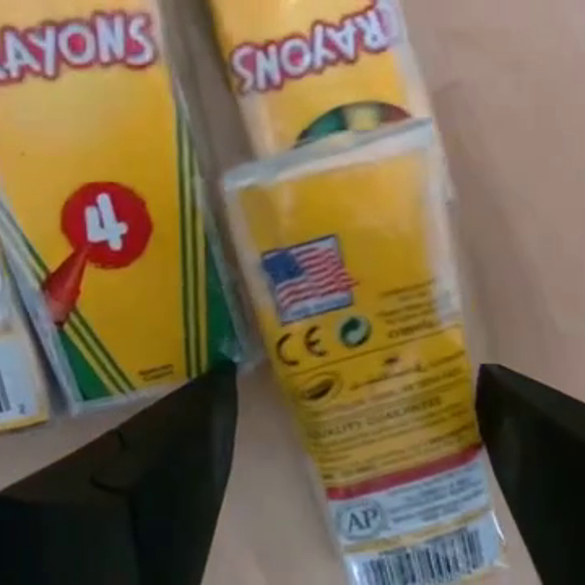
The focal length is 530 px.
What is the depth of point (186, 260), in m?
0.10
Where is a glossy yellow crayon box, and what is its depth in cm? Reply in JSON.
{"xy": [47, 65], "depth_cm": 8.6}
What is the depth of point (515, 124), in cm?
11.5
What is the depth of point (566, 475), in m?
0.08
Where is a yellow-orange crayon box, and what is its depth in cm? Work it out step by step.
Location: (319, 56)
Endpoints: (230, 80), (405, 37)
Span in pixels = √((405 - 230)² + (80 - 37)²) = 180 px
True span ≈ 3.2 cm
Distance from the camera = focal length × true span / span in pixels = 530 × 3.2 / 180 = 9.4 cm
